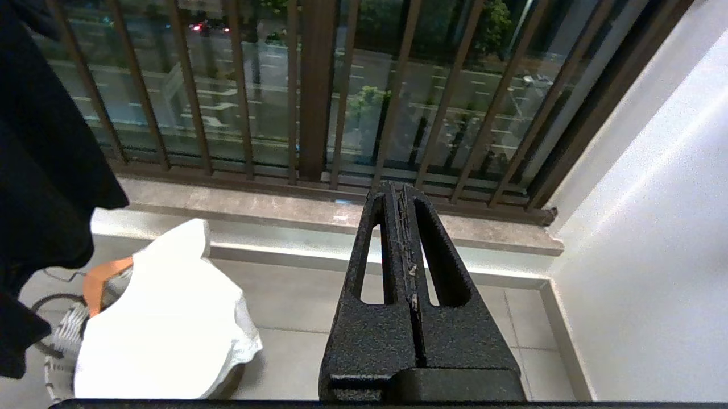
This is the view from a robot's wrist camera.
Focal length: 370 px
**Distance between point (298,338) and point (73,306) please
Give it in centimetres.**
Approx. 59.7 centimetres.

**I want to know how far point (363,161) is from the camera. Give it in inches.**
Approx. 45.1 inches.

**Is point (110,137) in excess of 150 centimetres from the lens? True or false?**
False.

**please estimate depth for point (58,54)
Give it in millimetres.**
Approx. 900 millimetres.

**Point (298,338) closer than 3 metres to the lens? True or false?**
True.

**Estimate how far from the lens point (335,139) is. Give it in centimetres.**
Approx. 104.7 centimetres.

